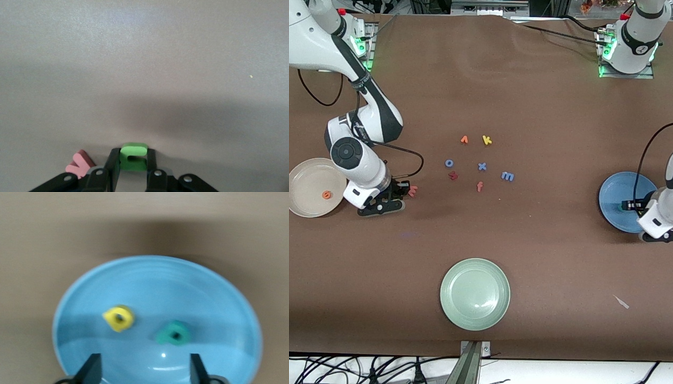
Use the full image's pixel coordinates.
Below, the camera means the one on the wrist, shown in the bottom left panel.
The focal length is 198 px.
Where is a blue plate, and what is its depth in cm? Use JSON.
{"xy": [96, 290], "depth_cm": 18.2}
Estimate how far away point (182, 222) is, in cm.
16.8
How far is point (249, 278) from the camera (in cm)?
18.3
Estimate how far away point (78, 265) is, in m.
0.188
